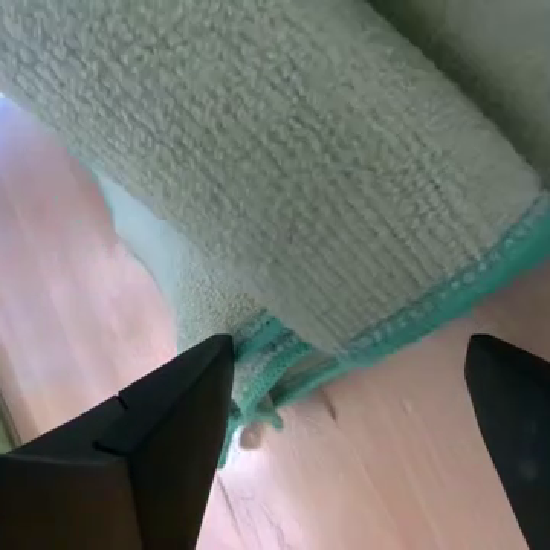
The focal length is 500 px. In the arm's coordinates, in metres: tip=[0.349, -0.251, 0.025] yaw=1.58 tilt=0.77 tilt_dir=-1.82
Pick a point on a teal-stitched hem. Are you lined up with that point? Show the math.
Teal-stitched hem: at (452, 283)
Going straight down, the gripper lands at: (421, 335)
Gap right in the image ≈ 0.021 m
Gap up in the image ≈ 0.021 m
Image right, in the arm's axes = (cos(yaw), sin(yaw)) = (cos(1.58), sin(1.58)) = (-0.009, 1.000)
Image up, in the arm's axes = (-sin(yaw), cos(yaw)) = (-1.000, -0.009)
Move = gap right × image right + gap up × image up = 0.021 × (-0.009, 1.000) + 0.021 × (-1.000, -0.009) = (-0.021, 0.021) m
Target = tip + move = (0.349, -0.251) + (-0.021, 0.021) = (0.328, -0.230) m
Length of the move = √((-0.021)² + 0.021²) = 0.030 m
Lined up (within 0.02 m)? 0.030 ≥ 0.02, so no
